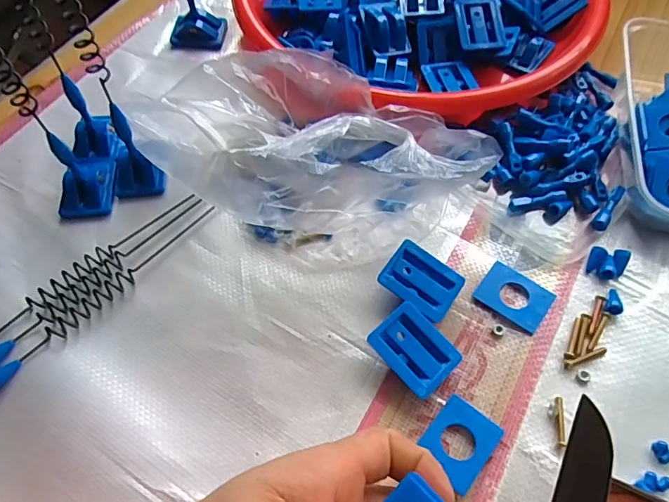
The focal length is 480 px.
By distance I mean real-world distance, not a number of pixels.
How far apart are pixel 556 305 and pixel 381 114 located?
0.539 feet

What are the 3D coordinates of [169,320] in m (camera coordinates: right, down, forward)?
(-0.099, 0.042, 0.288)

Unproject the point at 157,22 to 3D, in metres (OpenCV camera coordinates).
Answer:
(-0.159, -0.204, 0.428)

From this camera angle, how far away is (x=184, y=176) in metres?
0.31

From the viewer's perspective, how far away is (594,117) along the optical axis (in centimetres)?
35.8

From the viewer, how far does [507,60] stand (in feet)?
1.28

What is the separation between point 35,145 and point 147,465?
24.8cm

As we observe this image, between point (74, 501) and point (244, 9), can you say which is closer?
point (74, 501)

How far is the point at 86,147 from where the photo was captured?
0.35 m

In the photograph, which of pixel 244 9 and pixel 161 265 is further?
pixel 244 9

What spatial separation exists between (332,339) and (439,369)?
6.3 cm

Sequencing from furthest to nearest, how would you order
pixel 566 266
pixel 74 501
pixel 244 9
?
1. pixel 244 9
2. pixel 566 266
3. pixel 74 501

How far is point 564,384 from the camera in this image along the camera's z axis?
0.886 feet

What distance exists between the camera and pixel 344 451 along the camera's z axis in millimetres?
202

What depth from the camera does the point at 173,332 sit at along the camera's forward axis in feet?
0.93

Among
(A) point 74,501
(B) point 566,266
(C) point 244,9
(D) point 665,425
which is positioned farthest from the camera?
(C) point 244,9

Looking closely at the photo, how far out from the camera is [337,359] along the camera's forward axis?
0.910ft

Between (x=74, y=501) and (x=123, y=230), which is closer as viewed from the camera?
(x=74, y=501)

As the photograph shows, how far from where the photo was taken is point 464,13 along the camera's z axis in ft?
1.24

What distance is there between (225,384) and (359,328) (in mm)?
84

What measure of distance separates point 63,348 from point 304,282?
0.15 m

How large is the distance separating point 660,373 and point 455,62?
0.839ft

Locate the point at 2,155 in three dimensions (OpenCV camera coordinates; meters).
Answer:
(-0.247, -0.071, 0.354)
